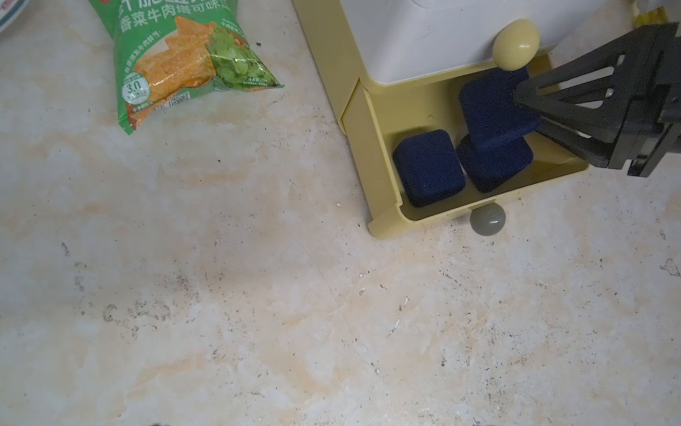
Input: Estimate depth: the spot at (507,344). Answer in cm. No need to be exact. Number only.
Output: 31
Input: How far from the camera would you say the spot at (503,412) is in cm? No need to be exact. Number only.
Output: 29
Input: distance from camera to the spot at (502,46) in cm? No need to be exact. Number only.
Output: 24
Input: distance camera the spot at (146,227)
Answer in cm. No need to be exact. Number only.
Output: 24
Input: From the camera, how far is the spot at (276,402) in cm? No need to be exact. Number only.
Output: 24
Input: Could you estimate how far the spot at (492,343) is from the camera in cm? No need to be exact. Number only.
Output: 31
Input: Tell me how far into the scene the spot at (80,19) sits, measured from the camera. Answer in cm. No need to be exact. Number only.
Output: 27
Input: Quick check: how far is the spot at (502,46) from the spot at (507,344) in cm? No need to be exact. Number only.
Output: 24
